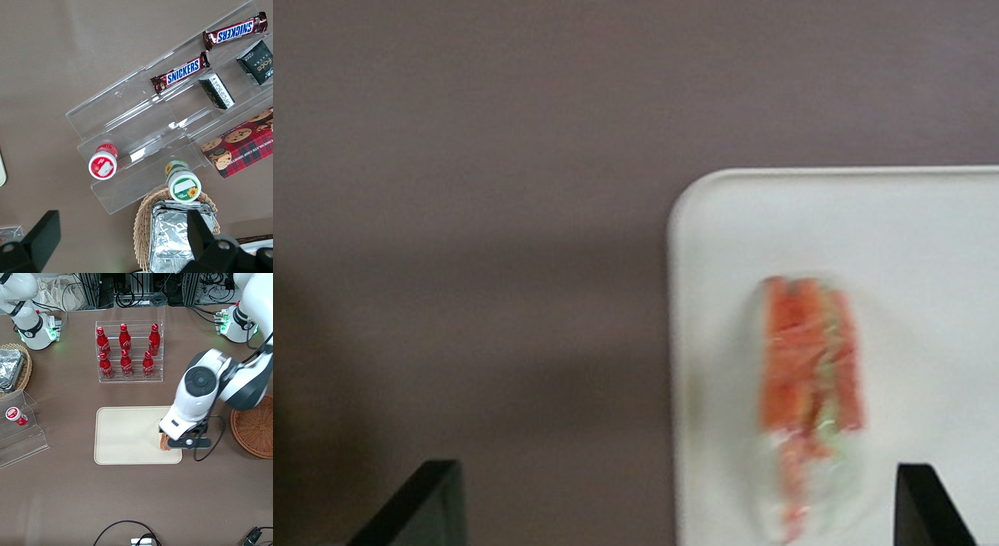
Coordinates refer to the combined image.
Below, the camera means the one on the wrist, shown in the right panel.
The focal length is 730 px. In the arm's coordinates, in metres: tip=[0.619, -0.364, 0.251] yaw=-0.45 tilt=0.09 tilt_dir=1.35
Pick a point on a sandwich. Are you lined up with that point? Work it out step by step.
Sandwich: at (811, 399)
Going straight down, the gripper lands at: (724, 296)
Gap right in the image: about 0.043 m
Gap up in the image: about -0.045 m
Image right, in the arm's axes = (cos(yaw), sin(yaw)) = (cos(-0.45), sin(-0.45)) = (0.900, -0.435)
Image up, in the arm's axes = (-sin(yaw), cos(yaw)) = (0.435, 0.900)
Move = gap right * image right + gap up * image up = 0.043 * (0.900, -0.435) + (-0.045) * (0.435, 0.900) = (0.019, -0.059) m
New position = tip + move = (0.619, -0.364) + (0.019, -0.059) = (0.638, -0.423) m
Distance to move = sqrt(0.019^2 + (-0.059)^2) = 0.062 m
Lined up (within 0.02 m)? 0.062 >= 0.02, so no
